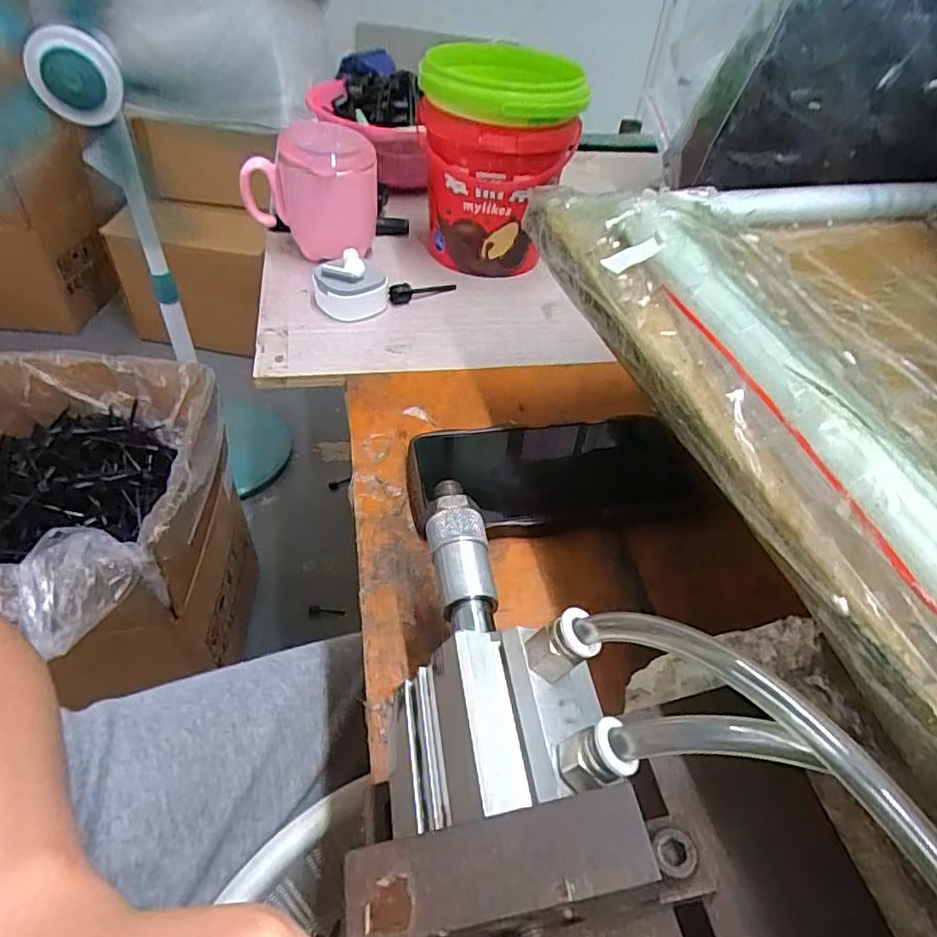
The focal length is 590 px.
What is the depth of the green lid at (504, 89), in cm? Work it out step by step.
Edges: (417, 76), (590, 92)
True size ≈ 13.9 cm
Size in the image = √((590 − 417)² + (92 − 76)²) = 174 px
Distance from the camera = focal length × true size ÷ size in the image = 590 × 13.9 ÷ 174 = 47.1 cm
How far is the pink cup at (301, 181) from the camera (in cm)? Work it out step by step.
Edges: (313, 118), (314, 262)
True size ≈ 12.6 cm
Size in the image = √((314 − 313)² + (262 − 118)²) = 144 px
Distance from the camera = focal length × true size ÷ size in the image = 590 × 12.6 ÷ 144 = 51.6 cm
